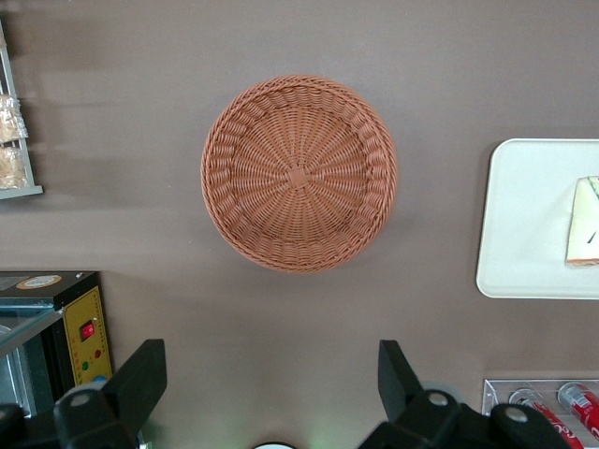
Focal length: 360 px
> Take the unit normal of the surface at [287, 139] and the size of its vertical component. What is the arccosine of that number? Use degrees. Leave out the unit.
2
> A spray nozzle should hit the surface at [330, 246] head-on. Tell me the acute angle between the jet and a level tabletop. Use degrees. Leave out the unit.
38
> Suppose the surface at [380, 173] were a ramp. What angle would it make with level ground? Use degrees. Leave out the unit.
61
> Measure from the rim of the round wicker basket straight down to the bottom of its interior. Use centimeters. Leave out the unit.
5.2
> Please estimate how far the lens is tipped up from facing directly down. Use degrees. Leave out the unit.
13
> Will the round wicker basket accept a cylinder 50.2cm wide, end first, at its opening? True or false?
false
